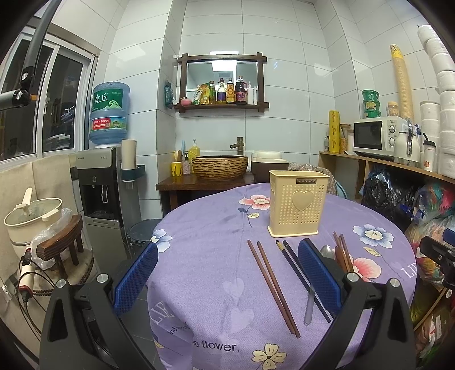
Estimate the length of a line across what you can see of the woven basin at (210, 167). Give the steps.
Actual span ≈ 34.3 cm
Opposite edges: (192, 168), (246, 168)
Span in pixels = 246 - 192 = 54 px
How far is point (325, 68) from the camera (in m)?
1.209
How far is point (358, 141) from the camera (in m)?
0.966
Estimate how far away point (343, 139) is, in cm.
115.5
